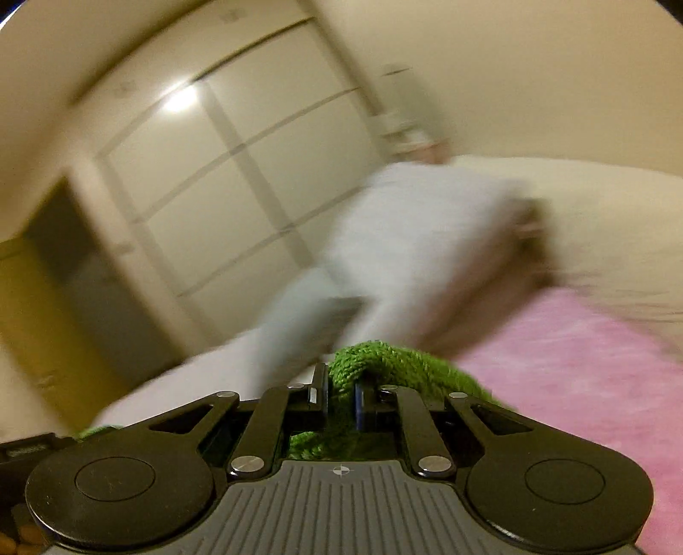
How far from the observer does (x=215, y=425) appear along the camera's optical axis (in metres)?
0.070

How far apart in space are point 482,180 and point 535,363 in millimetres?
425

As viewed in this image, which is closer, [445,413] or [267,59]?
[445,413]

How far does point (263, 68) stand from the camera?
157.7 centimetres

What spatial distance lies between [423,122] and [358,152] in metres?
0.654

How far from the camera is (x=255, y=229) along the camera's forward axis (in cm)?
195.7

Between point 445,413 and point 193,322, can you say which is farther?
point 193,322

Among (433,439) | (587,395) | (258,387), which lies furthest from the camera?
(258,387)

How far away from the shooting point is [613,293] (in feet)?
1.606

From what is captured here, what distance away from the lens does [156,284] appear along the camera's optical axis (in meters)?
1.957

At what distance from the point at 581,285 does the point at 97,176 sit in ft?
8.495

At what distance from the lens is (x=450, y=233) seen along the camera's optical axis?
25.64 inches

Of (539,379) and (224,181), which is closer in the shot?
(539,379)

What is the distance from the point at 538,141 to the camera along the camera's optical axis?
697mm

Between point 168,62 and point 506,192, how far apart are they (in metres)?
2.122

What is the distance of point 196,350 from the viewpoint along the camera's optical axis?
2.179m

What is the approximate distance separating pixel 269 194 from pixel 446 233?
1501 millimetres

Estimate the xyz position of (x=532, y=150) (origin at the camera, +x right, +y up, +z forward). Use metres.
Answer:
(0.558, 0.428, 0.742)

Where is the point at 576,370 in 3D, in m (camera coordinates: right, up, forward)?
(0.450, -0.140, 0.477)

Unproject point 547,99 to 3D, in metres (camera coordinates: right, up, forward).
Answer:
(0.516, 0.497, 0.561)

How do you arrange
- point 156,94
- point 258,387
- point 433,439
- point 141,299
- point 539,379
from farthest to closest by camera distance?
point 141,299 → point 156,94 → point 258,387 → point 539,379 → point 433,439

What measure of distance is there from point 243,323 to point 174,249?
706 mm

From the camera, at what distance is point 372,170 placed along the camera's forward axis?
6.358ft
